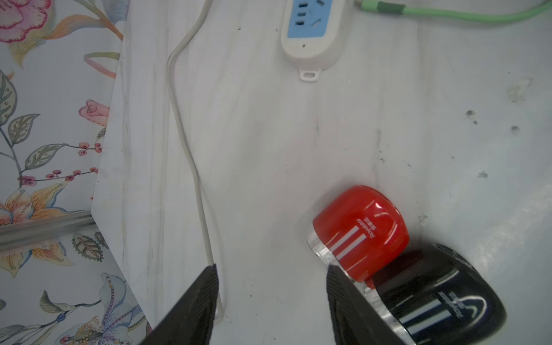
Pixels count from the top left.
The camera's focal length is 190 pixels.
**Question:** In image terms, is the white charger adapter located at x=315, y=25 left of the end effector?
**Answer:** No.

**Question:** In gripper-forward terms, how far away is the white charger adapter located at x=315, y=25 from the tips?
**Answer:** Approximately 12.0 cm.

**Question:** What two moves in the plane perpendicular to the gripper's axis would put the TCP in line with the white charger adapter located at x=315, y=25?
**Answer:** Right: 3.3 cm and up: 11.3 cm.

